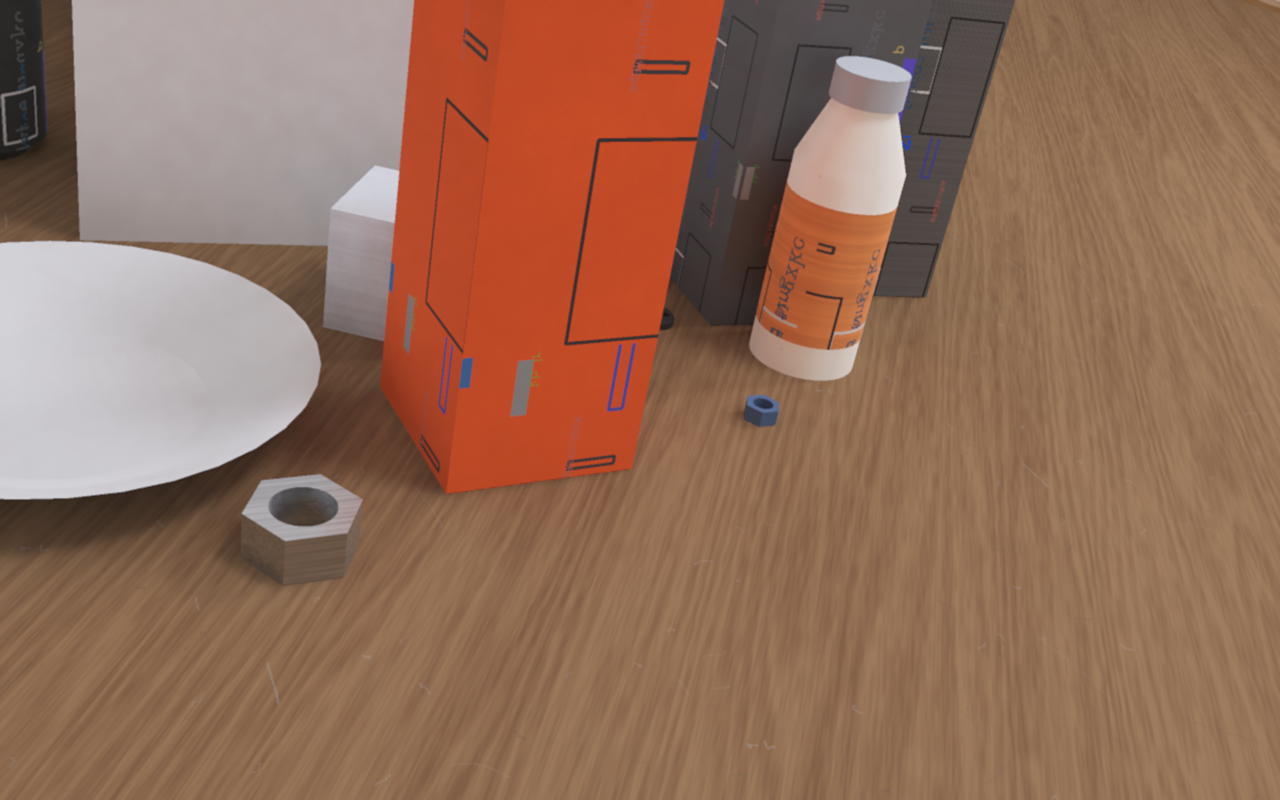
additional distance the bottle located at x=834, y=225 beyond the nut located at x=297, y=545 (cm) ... 14.5
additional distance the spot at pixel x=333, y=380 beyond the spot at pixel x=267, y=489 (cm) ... 9.6
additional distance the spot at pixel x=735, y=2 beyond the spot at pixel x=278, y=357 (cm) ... 8.2
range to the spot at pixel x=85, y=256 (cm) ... 53.4
